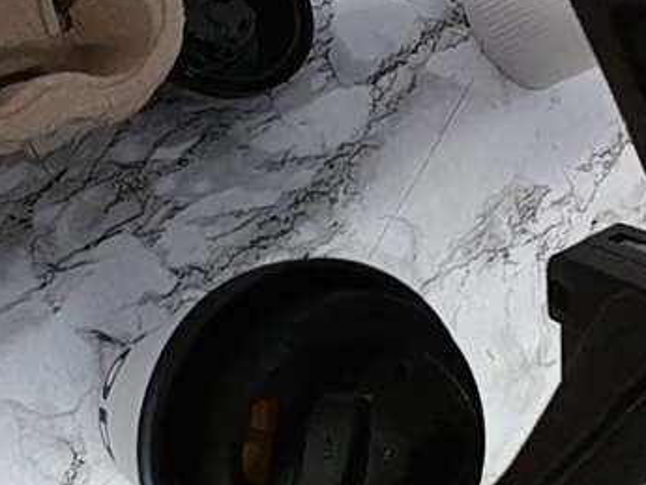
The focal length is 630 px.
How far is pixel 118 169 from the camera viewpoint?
234mm

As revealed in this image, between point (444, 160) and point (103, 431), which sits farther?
point (444, 160)

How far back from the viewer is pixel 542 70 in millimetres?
363

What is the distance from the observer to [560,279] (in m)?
0.144

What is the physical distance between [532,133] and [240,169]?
208mm

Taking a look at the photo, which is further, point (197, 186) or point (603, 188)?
point (603, 188)

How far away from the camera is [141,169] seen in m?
0.240

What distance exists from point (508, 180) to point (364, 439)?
262 mm

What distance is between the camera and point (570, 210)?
392mm

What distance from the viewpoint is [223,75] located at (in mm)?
245

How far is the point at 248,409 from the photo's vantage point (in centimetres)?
11.8

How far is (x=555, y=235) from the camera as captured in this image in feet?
1.234

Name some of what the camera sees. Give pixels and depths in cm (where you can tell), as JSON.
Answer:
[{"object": "loose black lid", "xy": [231, 2], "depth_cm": 27.0}, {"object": "ribbed white cylinder", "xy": [562, 2]}]

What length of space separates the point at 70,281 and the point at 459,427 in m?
0.147

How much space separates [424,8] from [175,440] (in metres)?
0.299

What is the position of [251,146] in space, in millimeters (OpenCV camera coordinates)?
(-31, -41, 269)

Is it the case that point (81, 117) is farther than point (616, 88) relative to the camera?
Yes

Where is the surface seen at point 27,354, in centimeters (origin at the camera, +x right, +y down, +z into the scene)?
(-10.4, 4.1, 20.5)
